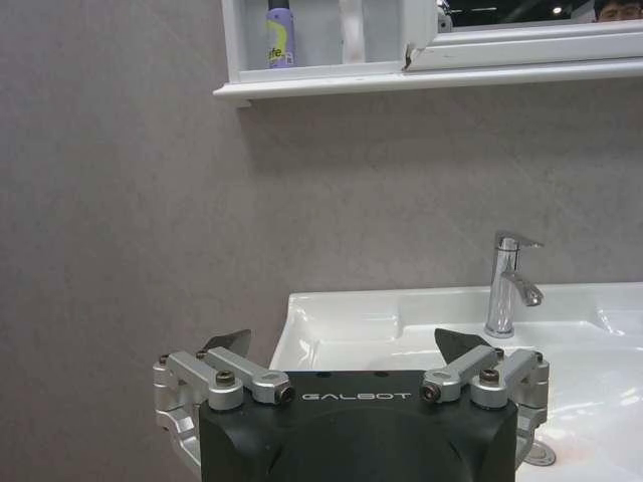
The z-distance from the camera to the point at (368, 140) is 72 cm.
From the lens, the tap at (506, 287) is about 68 cm away.
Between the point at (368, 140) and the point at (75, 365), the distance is 79 cm.
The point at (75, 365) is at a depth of 86 cm.
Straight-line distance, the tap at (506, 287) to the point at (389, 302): 21 cm.
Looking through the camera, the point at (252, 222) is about 76 cm away.
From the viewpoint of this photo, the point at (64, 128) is 74 cm away.
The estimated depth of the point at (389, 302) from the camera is 76 cm.
